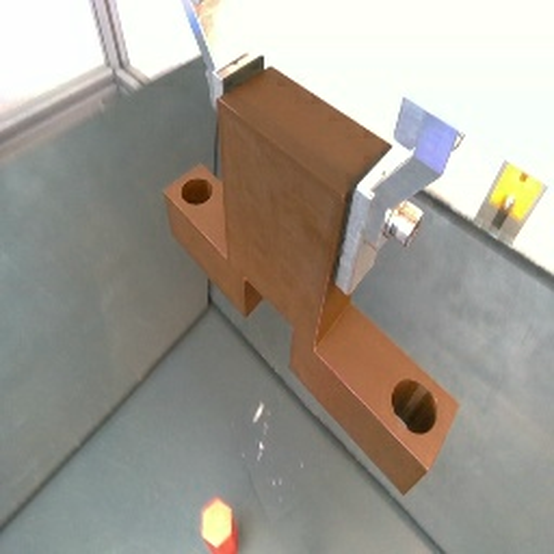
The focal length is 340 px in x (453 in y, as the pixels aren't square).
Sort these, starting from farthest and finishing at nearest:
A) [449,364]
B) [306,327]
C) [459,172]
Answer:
[449,364], [459,172], [306,327]

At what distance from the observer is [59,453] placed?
33.3cm

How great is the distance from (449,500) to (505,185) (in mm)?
212

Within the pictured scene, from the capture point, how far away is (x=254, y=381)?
390 millimetres

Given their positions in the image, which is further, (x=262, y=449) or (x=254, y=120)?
(x=262, y=449)

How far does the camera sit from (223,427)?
0.363 meters

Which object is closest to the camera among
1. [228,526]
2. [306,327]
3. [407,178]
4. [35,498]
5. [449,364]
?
[407,178]

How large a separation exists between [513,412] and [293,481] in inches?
7.89

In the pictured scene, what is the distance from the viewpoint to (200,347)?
1.342ft

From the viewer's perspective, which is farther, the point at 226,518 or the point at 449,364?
the point at 449,364

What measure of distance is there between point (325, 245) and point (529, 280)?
205mm

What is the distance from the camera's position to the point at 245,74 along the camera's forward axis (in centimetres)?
14.1

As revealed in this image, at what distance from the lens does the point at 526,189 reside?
23.1 cm

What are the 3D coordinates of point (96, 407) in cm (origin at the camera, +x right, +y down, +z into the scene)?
(-18.2, 10.1, 35.2)

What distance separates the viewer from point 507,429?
0.279 metres

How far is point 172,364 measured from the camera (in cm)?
39.7

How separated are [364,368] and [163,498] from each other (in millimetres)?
258

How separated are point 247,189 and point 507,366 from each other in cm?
24.6

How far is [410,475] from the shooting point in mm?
150

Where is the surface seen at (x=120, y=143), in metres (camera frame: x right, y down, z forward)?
(-0.161, -0.109, 0.360)

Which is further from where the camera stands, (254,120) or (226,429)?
(226,429)

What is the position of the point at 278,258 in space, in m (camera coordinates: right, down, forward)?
(0.003, -0.007, 0.151)

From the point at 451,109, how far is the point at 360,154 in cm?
5.2
